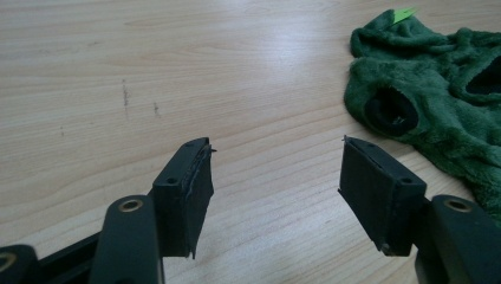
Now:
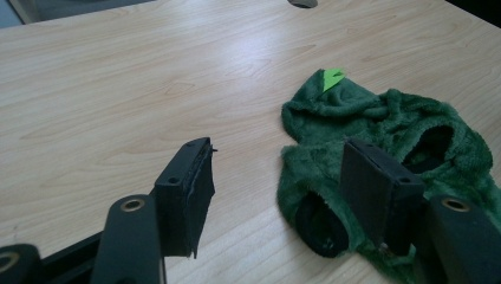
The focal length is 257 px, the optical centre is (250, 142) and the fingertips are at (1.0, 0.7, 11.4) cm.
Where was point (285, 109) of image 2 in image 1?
[355, 34]
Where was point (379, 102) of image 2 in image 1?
[447, 41]
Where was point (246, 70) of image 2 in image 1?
[316, 6]
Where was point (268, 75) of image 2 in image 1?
[338, 12]
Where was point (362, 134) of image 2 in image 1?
[427, 63]
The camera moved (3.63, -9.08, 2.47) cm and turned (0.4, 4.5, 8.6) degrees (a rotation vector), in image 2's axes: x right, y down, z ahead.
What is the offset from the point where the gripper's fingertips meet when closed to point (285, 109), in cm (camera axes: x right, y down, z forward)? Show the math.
In image 1: (355, 34)
Lens distortion: small
Without the rotation = (355, 34) rotated by (-0.4, -4.5, -8.6) degrees = (315, 26)
Parallax in y = 26 - 109 = -83 px
Pixels from centre = 26 - 142 = -116 px
Depth = (focal length * move down - pixels from centre * move ahead) / parallax = (257 * (-9.08) - (-116) * 2.47) / (-83) = (-2333.56 - (-286.52)) / (-83) = -2047.04 / (-83) = 24.7 cm
Right of the camera = (x - centre x) * depth / focal length = (285 - 250) * 24.7 / 257 = 3.4 cm
Down from the camera = (y - centre y) * depth / focal length = (109 - 142) * 24.7 / 257 = -3.2 cm
From the fingertips = (right, down, depth) - fingertips = (3.4, -3.2, 24.7) - (1.0, 0.7, 11.4) = (2.4, -3.9, 13.3) cm
Between the fingers? no
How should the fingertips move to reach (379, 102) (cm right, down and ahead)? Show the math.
In image 1: (447, 41)
Lens distortion: small
Without the rotation = (447, 41) rotated by (-0.4, -4.5, -8.6) degrees = (400, 23)
Parallax in y = 23 - 102 = -79 px
Pixels from centre = 23 - 142 = -119 px
Depth = (focal length * move down - pixels from centre * move ahead) / parallax = (257 * (-9.08) - (-119) * 2.47) / (-79) = (-2333.56 - (-293.93)) / (-79) = -2039.63 / (-79) = 25.8 cm
Right of the camera = (x - centre x) * depth / focal length = (379 - 250) * 25.8 / 257 = 13.0 cm
Down from the camera = (y - centre y) * depth / focal length = (102 - 142) * 25.8 / 257 = -4.0 cm
From the fingertips = (right, down, depth) - fingertips = (13.0, -4.0, 25.8) - (1.0, 0.7, 11.4) = (12.0, -4.7, 14.4) cm
Between the fingers? no
